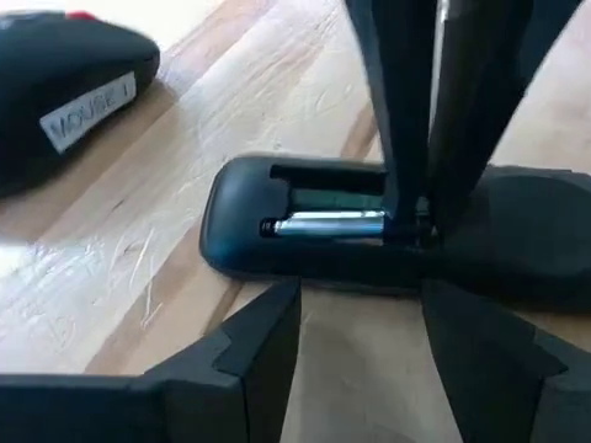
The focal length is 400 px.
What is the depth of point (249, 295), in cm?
11.9
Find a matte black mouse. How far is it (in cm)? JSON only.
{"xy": [40, 99], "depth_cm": 13.4}
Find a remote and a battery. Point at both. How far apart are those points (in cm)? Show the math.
Remote: pixel (518, 247), depth ≈ 11.0 cm
Battery: pixel (328, 224), depth ≈ 11.1 cm
Offset across the image ≈ 5.3 cm
Depth offset = 11.1 - 11.0 = 0.1 cm
Straight-line distance = √(offset across the image² + depth offset²) = √(5.3² + 0.1²) = 5.3 cm
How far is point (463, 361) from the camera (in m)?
0.08
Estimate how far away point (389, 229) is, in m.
0.11
